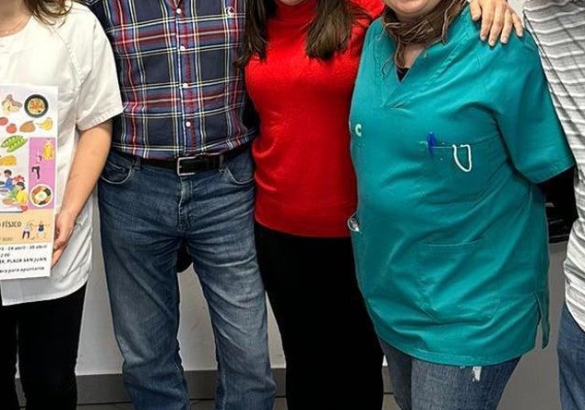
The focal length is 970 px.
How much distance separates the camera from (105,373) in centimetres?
311

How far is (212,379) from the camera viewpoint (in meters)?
3.16

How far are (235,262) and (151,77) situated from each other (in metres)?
0.46

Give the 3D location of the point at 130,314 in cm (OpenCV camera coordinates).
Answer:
(-38, 26, 226)

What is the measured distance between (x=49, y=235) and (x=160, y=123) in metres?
0.34

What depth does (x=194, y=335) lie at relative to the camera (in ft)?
10.2

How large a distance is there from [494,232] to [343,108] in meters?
0.42

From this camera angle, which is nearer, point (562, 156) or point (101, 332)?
point (562, 156)

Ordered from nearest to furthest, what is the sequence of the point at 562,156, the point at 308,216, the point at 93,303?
the point at 562,156 < the point at 308,216 < the point at 93,303

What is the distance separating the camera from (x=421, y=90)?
1723 mm

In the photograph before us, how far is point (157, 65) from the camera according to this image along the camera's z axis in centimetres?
208

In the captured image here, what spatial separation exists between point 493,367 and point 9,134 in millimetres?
1044

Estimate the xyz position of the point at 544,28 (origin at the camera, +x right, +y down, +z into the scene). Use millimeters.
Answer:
(426, -300, 1698)

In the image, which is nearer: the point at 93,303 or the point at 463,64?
the point at 463,64

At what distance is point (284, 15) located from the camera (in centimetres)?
204

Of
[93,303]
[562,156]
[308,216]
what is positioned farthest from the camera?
[93,303]

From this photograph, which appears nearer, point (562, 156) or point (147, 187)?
point (562, 156)

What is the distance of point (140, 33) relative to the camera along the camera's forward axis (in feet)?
6.82

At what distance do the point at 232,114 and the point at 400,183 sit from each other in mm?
527

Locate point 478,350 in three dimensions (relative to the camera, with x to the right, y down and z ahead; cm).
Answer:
(33, 26, 176)

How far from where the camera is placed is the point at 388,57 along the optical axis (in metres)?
1.80

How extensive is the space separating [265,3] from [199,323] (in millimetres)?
1338

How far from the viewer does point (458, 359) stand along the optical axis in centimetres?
177
